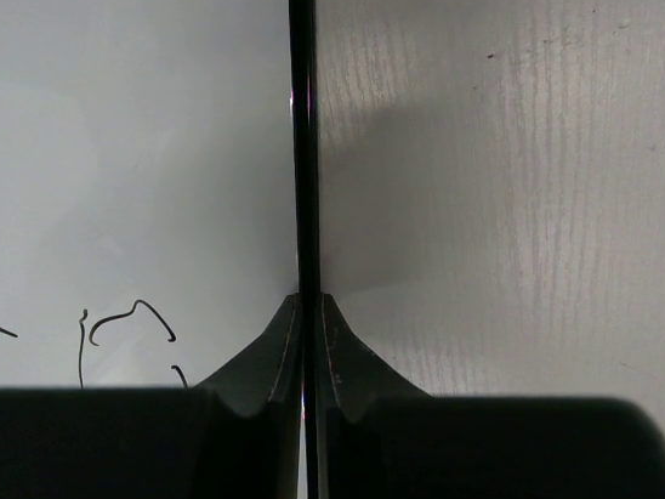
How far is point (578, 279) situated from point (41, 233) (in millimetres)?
171

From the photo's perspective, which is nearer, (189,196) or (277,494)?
(277,494)

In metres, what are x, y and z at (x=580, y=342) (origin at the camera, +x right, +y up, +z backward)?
(0.070, -0.026, -0.136)

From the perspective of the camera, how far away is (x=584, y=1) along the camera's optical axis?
111 mm

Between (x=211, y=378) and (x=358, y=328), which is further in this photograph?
(x=358, y=328)

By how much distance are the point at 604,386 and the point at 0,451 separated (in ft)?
0.492

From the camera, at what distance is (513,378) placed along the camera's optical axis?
0.471 feet

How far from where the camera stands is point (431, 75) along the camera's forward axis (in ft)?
0.398

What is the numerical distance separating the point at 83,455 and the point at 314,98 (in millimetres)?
109

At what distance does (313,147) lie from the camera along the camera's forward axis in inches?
5.12

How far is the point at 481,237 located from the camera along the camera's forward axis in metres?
0.132

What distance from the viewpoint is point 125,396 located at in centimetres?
3.4

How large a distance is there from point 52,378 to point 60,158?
9.2cm

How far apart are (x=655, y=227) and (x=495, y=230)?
3.9 cm

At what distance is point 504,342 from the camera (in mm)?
140

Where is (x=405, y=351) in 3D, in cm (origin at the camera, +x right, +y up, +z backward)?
(2.3, -3.2, -14.8)

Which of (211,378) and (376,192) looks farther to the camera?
(376,192)

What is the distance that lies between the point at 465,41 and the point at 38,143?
0.133 metres

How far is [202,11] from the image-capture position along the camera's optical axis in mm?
126

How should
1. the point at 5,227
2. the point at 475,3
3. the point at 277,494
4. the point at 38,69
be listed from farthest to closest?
the point at 5,227, the point at 38,69, the point at 475,3, the point at 277,494

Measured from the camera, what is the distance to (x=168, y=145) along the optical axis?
0.140 meters

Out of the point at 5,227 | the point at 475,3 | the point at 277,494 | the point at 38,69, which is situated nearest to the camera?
the point at 277,494

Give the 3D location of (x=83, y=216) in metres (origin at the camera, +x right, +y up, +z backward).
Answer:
(-0.083, 0.011, -0.154)
